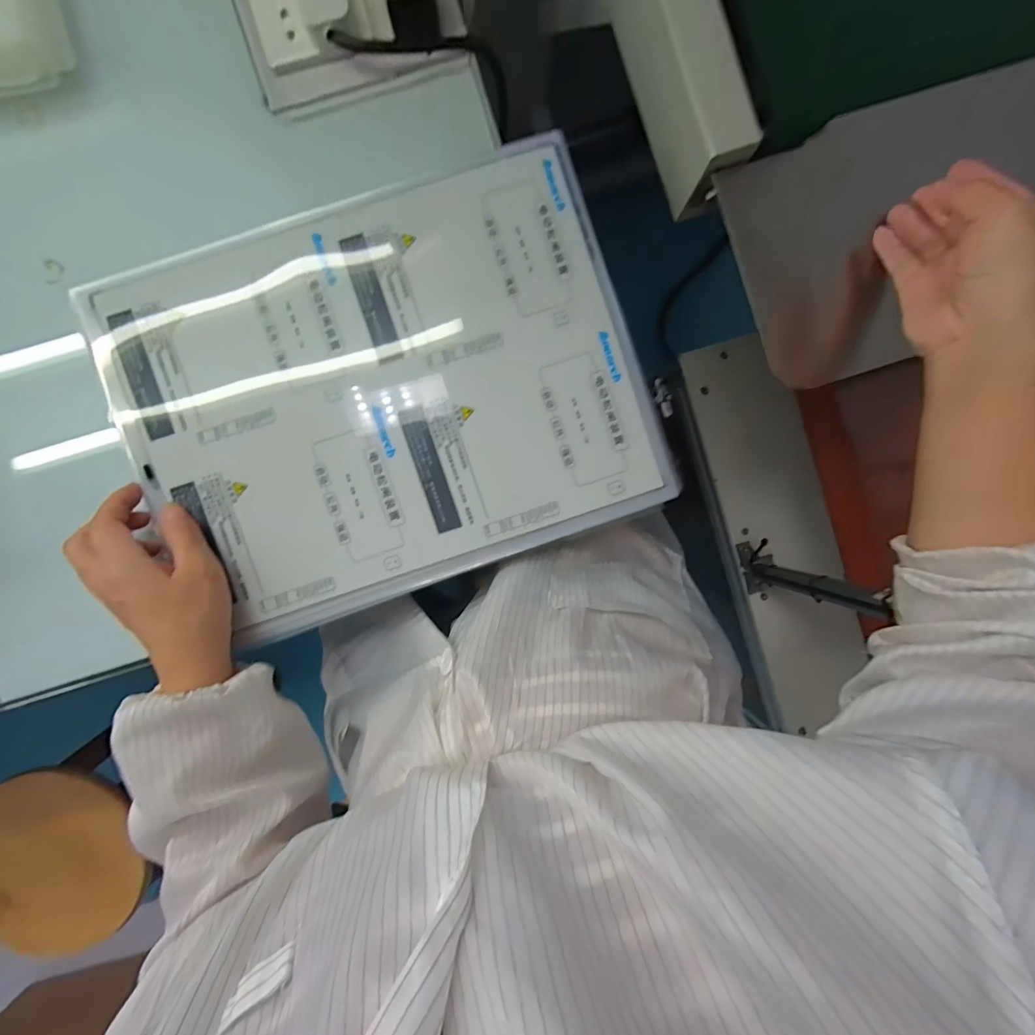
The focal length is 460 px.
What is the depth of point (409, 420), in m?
0.339
